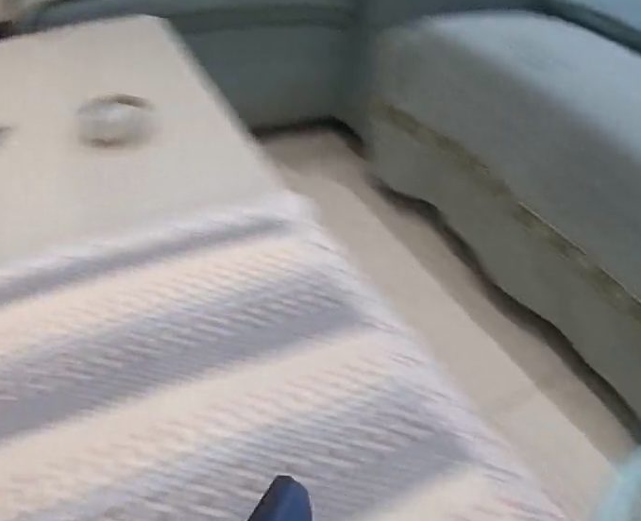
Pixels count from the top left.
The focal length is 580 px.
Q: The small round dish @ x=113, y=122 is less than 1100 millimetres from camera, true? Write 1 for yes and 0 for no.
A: 1
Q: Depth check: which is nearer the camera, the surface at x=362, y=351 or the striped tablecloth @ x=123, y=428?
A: the striped tablecloth @ x=123, y=428
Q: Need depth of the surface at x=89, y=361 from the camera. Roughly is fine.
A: ~350 millimetres
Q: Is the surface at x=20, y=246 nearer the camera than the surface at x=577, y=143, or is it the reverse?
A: the surface at x=20, y=246
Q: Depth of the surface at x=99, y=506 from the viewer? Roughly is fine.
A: ~273 millimetres
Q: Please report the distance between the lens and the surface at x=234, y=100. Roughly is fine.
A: ~1268 millimetres
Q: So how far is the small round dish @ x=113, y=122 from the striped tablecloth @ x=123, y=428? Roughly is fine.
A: ~364 millimetres
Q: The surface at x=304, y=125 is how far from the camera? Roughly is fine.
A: ~1491 millimetres
